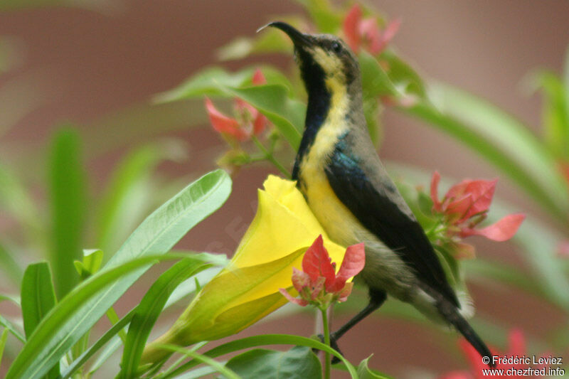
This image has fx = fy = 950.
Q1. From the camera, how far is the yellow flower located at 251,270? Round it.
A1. 20 cm

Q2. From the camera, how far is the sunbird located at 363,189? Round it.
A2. 24 cm

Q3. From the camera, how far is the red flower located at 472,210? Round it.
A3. 23 cm

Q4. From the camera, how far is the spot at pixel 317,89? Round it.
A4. 26 cm

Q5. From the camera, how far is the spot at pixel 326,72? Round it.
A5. 26 cm

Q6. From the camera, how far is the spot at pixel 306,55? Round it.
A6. 26 cm

